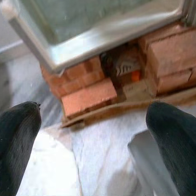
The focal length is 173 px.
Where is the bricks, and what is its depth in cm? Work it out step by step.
Pixel: (87, 98)
Endpoints: (64, 109), (114, 88)
Span in the image = sqrt((114 - 64)^2 + (109 - 88)^2) = 54 px
True span ≈ 20.3 cm
Depth = focal length * true span / span in the image = 173 * 20.3 / 54 = 65.0 cm
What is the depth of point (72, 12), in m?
0.492
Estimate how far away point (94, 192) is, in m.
0.547
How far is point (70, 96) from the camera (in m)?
0.668
